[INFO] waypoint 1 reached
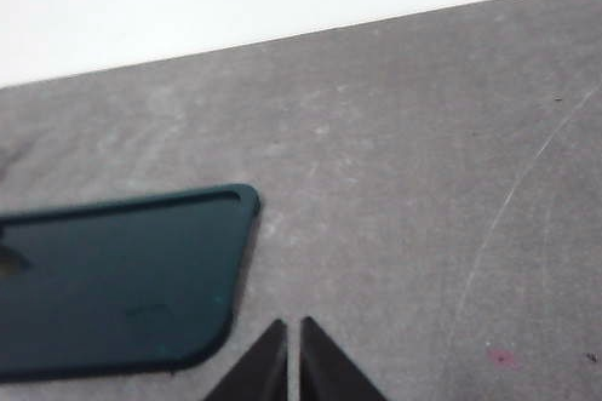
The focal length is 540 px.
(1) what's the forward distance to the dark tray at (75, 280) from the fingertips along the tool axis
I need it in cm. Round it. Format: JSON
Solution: {"result_cm": 21}
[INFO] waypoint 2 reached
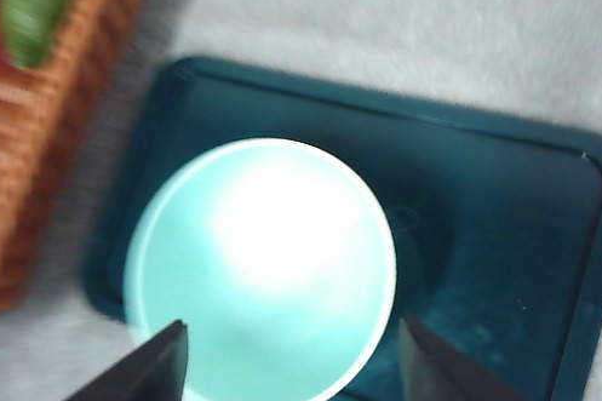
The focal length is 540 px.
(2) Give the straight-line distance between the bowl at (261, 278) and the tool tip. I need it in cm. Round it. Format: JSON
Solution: {"result_cm": 17}
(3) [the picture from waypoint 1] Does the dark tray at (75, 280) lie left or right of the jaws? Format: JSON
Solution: {"result": "left"}
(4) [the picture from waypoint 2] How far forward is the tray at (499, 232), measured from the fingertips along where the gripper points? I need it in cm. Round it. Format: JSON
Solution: {"result_cm": 14}
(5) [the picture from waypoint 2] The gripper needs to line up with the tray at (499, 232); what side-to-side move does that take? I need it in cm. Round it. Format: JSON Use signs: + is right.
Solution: {"right_cm": 10}
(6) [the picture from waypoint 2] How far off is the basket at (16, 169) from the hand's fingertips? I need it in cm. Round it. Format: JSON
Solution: {"result_cm": 22}
